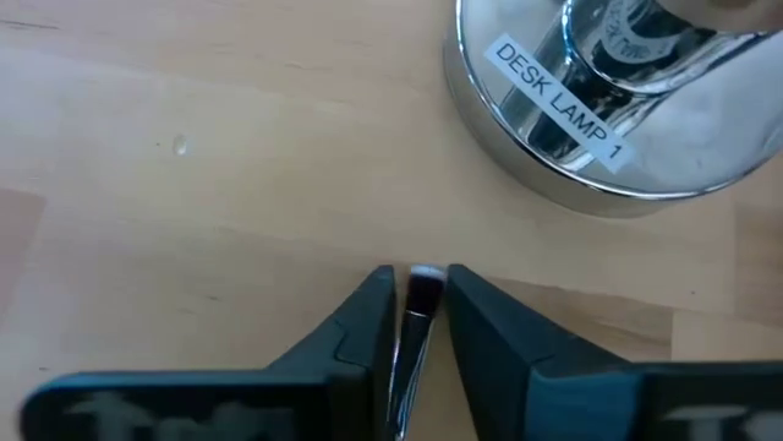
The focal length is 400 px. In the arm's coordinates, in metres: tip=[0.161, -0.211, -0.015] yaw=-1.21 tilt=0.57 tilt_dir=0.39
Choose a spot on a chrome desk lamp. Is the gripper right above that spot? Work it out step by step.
Chrome desk lamp: pixel (587, 110)
Going straight down, the gripper lands at: (427, 285)
Offset right in the picture: about 0.042 m
Offset up in the picture: about 0.045 m
Picture right, in the arm's axes = (cos(yaw), sin(yaw)) = (cos(-1.21), sin(-1.21)) = (0.353, -0.936)
Picture up, in the arm's axes = (-sin(yaw), cos(yaw)) = (0.936, 0.353)
Move = offset right * picture right + offset up * picture up = 0.042 * (0.353, -0.936) + 0.045 * (0.936, 0.353) = (0.057, -0.023) m
Goal = tip + move = (0.161, -0.211) + (0.057, -0.023) = (0.218, -0.234) m
Distance to move = sqrt(0.057^2 + (-0.023)^2) = 0.061 m
Lined up (within 0.02 m)? 0.061 >= 0.02, so no
